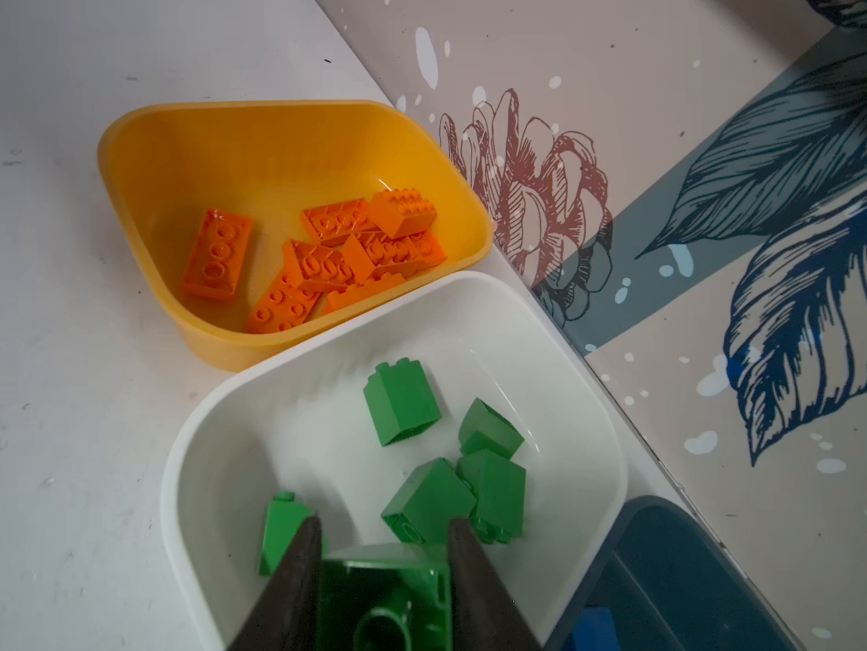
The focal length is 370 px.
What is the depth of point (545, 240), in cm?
39.8
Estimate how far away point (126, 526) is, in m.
0.178
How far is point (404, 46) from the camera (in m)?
0.461
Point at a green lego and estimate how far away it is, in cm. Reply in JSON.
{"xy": [399, 396], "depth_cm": 22.7}
